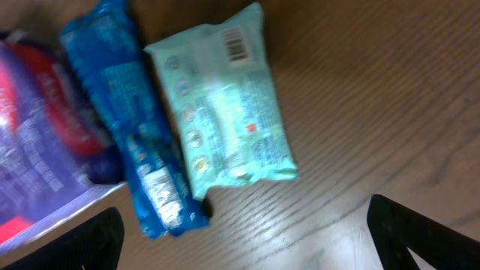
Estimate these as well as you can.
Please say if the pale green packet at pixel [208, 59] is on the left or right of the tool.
left

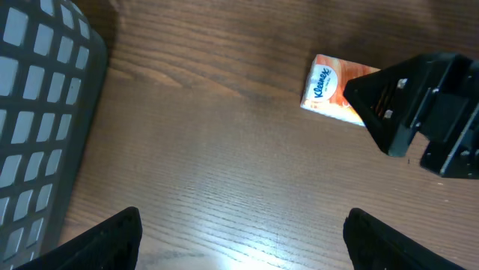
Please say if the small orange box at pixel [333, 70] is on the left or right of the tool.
right

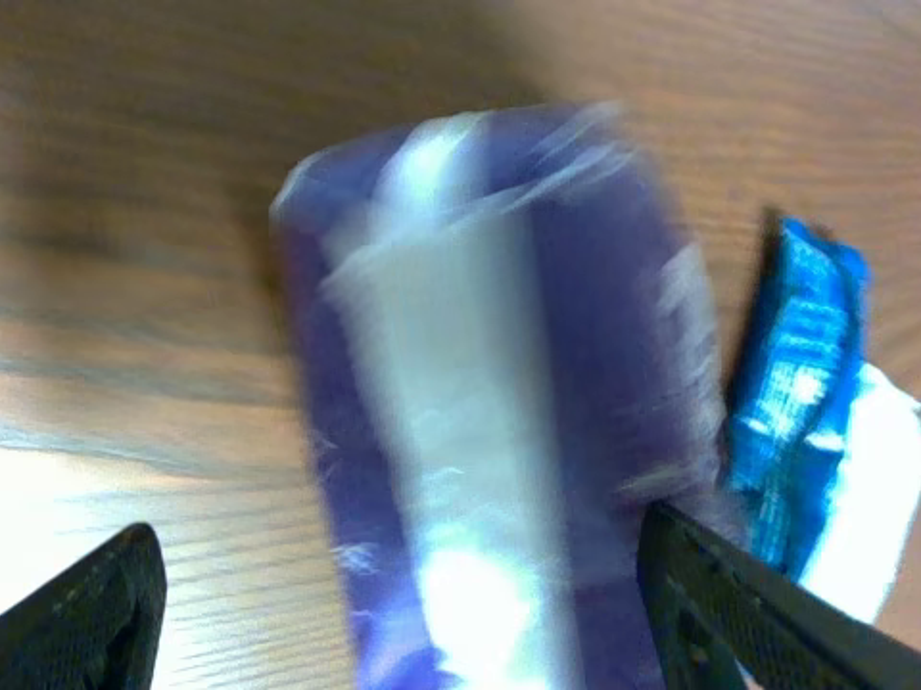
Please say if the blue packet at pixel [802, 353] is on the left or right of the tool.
right

